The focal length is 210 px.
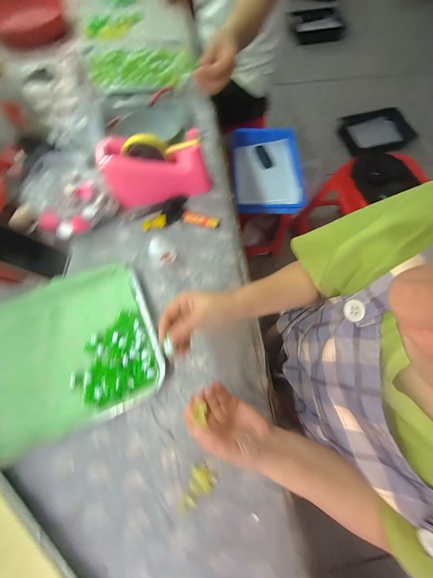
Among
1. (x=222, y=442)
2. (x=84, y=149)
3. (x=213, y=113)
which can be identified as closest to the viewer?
(x=222, y=442)

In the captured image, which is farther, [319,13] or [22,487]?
[319,13]

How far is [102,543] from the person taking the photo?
0.299 meters

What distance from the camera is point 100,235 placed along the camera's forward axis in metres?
0.421

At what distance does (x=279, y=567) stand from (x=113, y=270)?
0.517 metres

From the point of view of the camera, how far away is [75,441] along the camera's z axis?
330 millimetres

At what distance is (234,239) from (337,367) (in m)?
0.288

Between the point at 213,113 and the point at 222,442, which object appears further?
the point at 213,113

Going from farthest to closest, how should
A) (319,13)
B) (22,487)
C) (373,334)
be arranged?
(319,13) > (22,487) > (373,334)

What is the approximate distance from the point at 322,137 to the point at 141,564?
6.323ft

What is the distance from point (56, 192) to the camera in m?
0.404

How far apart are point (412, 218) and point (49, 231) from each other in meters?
0.517

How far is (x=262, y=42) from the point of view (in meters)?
0.675

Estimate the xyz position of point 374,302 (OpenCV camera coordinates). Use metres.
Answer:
(0.158, 0.013, 0.214)

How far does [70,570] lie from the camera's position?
282 mm

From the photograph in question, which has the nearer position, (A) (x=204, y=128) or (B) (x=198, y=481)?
(B) (x=198, y=481)

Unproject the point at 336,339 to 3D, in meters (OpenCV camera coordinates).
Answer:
(0.139, 0.058, 0.248)

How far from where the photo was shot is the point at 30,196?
0.402 metres

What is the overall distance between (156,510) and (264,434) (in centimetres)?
20.7

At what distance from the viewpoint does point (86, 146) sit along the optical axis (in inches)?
18.80

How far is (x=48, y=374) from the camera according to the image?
351 millimetres

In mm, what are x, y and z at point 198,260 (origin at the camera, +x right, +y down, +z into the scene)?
(-35, -58, 420)

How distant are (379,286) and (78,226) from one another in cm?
48.0
